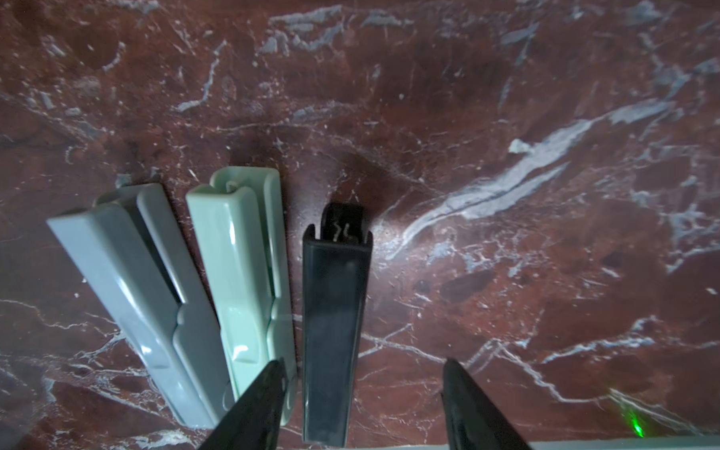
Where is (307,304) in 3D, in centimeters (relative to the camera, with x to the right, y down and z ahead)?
(-2.2, 3.1, 11.3)

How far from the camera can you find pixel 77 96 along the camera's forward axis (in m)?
0.123

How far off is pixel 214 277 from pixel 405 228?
8.7 cm

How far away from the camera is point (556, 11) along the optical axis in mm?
96

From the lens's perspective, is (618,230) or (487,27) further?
(618,230)

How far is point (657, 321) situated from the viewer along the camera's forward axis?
0.473ft

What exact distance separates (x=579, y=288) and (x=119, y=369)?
30.3cm

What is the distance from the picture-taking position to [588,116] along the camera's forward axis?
10.8 centimetres

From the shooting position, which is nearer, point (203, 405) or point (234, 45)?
point (234, 45)

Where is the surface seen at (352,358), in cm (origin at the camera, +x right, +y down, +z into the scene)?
(-0.4, 5.9, 12.7)

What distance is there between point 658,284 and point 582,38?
12.0 centimetres

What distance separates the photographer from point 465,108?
0.111 meters

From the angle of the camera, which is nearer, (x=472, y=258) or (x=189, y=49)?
(x=189, y=49)

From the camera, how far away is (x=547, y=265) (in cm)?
13.6

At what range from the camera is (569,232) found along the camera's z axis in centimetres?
12.9

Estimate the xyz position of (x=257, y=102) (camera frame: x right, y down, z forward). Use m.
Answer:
(-0.045, -0.050, 0.117)

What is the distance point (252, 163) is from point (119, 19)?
0.072m

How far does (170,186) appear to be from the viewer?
0.446 feet

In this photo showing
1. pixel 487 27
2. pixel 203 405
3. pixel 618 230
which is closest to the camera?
pixel 487 27

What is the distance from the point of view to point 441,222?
0.432 ft

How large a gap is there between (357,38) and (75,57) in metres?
0.123

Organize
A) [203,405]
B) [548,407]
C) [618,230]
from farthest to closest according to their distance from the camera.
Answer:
[548,407]
[203,405]
[618,230]

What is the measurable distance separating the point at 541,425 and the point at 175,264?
0.246 m
